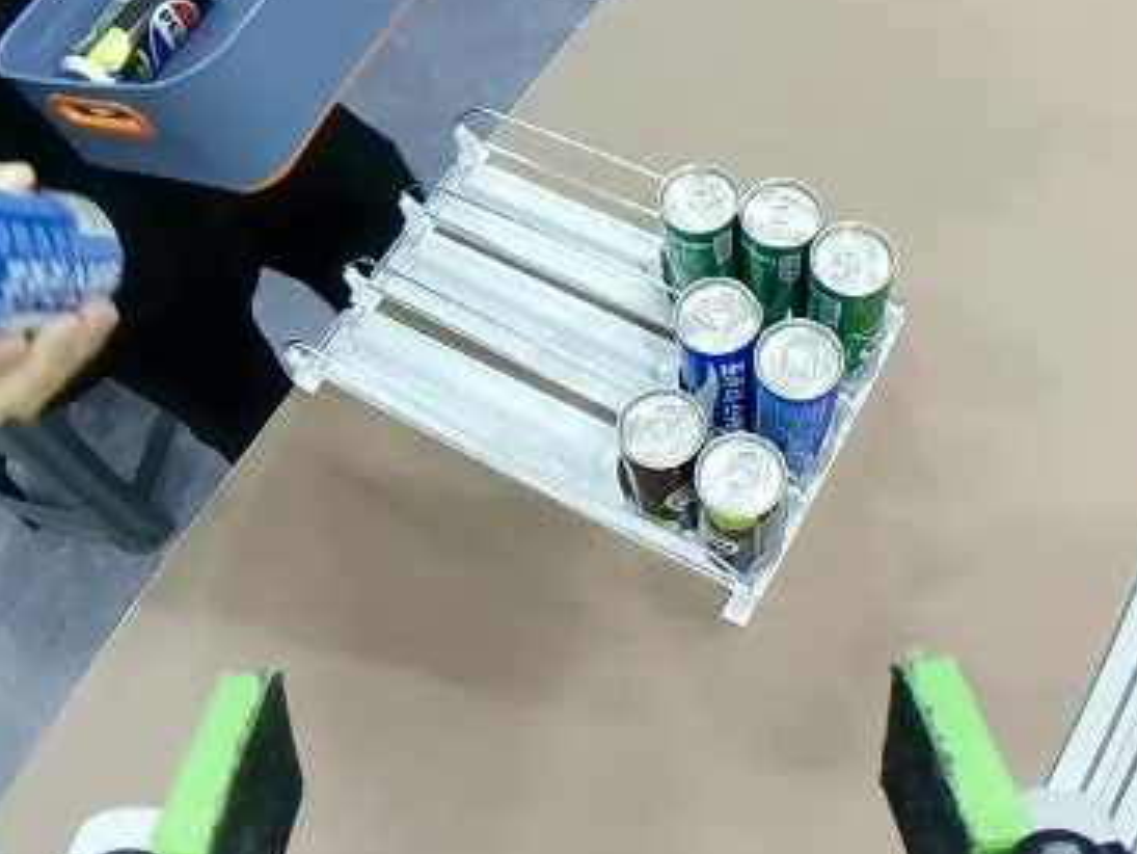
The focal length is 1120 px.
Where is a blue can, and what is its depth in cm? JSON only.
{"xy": [799, 356], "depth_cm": 62.7}
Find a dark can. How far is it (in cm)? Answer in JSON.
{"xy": [163, 1], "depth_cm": 64.9}
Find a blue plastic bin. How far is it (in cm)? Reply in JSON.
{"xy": [247, 79], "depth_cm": 57.6}
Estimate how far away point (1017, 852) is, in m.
0.11
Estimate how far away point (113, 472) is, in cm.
162.5
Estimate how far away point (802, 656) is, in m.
0.69
